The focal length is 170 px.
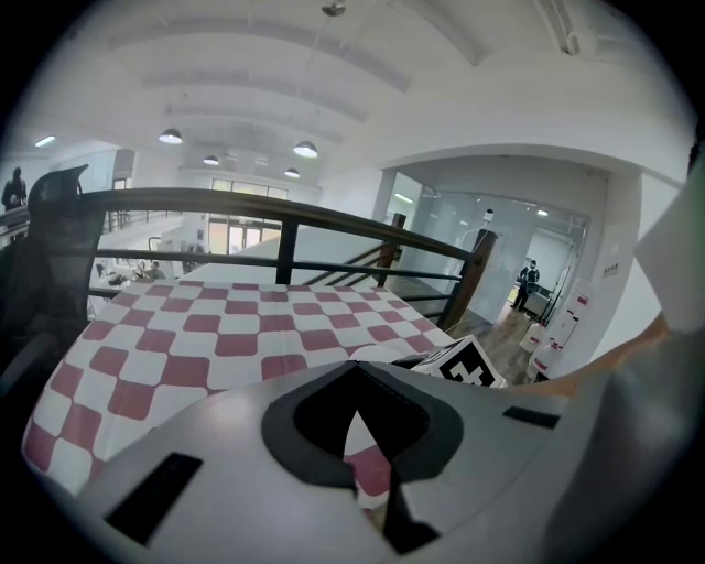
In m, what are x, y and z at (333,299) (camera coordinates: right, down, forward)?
(-0.071, 0.066, 0.550)

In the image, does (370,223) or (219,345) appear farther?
(370,223)

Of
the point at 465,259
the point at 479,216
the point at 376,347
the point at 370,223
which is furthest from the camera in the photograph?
the point at 479,216

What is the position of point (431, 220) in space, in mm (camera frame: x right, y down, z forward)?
(1995, -1524, 3969)

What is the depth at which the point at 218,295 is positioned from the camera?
1.291ft

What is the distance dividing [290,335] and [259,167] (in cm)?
673.3

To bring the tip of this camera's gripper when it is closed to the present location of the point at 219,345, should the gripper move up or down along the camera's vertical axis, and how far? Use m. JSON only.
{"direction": "down", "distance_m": 0.076}

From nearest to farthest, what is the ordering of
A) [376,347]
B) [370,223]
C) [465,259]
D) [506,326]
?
[376,347] → [370,223] → [465,259] → [506,326]

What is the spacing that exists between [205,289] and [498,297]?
3.78 meters

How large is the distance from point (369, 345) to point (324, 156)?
653.7 centimetres

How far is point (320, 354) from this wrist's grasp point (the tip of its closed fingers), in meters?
0.25

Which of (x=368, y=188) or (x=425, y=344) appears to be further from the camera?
(x=368, y=188)

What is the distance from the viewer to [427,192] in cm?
379.8

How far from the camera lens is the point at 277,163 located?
15.820 feet

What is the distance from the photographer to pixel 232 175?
4.54 metres

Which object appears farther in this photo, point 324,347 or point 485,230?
point 485,230

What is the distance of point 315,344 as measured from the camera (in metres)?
0.34

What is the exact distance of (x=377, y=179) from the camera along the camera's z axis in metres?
3.19

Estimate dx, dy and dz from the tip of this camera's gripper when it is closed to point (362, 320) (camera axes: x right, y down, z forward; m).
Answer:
(0.017, 0.066, 0.369)

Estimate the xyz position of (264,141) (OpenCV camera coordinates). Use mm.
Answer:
(-2851, -4404, 4012)

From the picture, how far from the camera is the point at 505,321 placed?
9.323 feet

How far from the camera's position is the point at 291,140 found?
164.46 inches

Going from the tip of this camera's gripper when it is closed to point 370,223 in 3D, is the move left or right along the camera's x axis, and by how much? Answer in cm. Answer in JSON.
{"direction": "right", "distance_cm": 6.2}

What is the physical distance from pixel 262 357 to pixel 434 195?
488.3 cm

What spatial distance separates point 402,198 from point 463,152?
272.2 centimetres

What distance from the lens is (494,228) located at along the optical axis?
8.631ft
